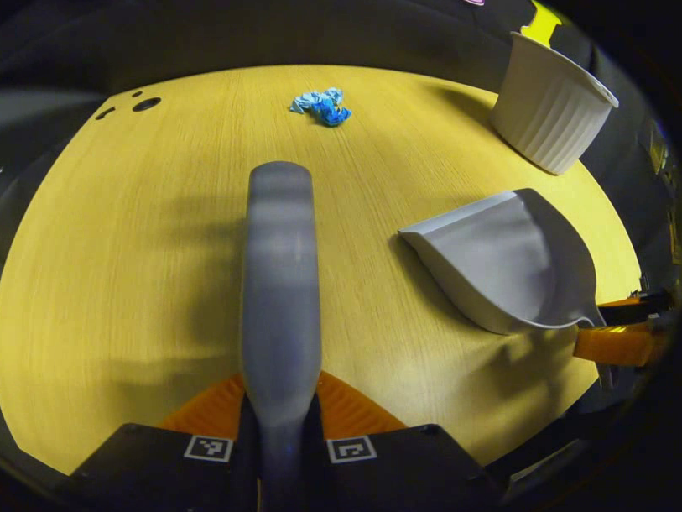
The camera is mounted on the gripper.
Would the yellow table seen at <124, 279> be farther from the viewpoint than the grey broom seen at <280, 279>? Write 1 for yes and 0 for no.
1
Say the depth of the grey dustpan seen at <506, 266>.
About 20.6 centimetres.
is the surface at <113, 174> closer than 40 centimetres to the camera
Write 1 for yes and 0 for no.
1
